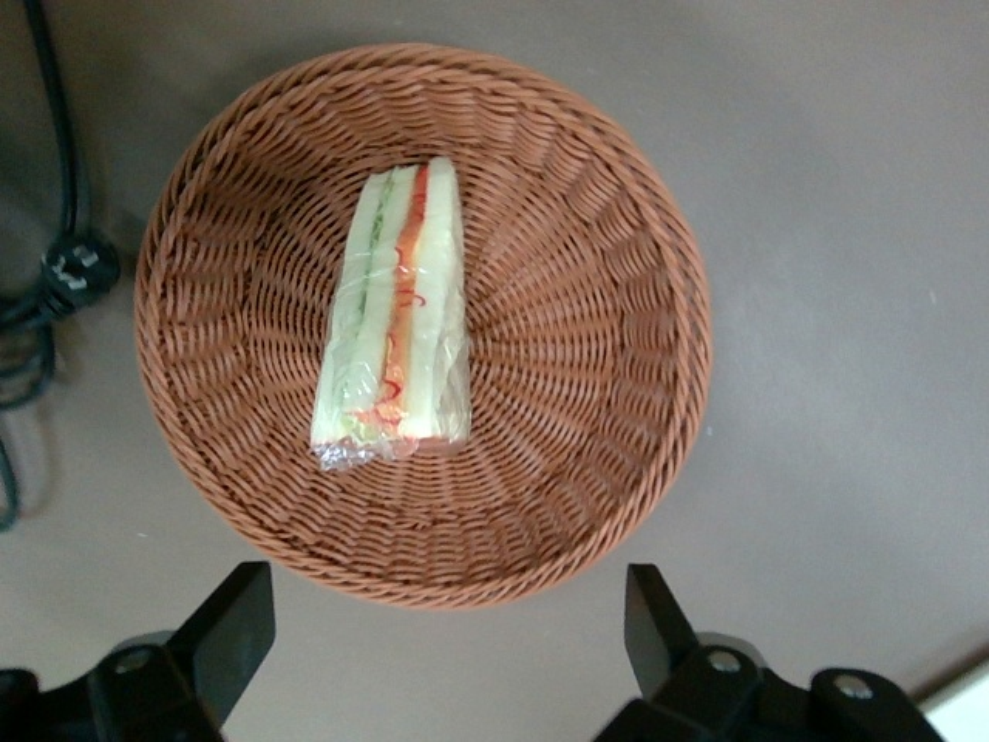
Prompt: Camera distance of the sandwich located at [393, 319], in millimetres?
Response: ~252 mm

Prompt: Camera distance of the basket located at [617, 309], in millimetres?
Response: ~330 mm

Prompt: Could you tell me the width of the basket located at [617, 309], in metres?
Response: ~0.288 m

